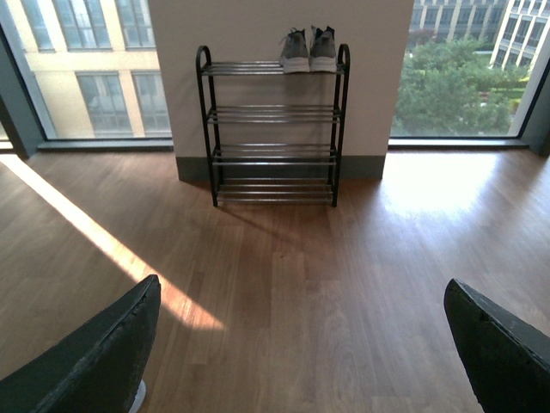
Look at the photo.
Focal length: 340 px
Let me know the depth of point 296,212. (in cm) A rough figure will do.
About 134cm.

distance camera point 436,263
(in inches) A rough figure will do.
About 42in.

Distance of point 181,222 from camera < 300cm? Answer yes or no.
Yes.

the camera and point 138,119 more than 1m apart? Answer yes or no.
Yes.

